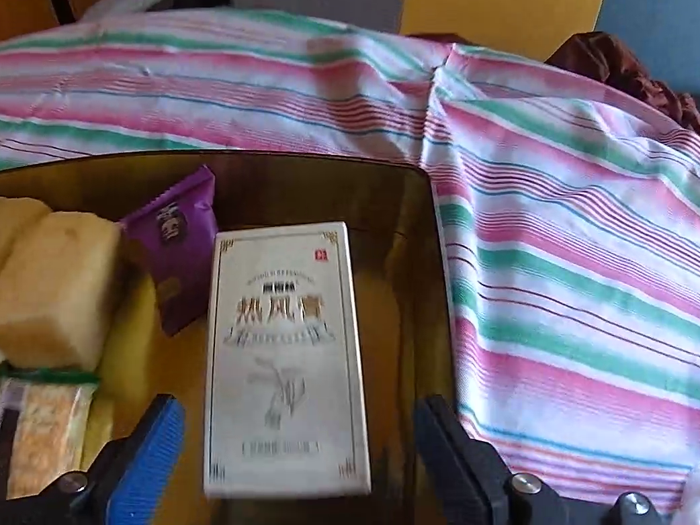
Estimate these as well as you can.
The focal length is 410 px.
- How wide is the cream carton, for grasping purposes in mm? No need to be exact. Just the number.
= 50
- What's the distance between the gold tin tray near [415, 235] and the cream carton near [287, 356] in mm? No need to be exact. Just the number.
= 91
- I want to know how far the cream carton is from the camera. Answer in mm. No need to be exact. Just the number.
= 131
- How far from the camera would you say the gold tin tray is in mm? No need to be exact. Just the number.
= 185
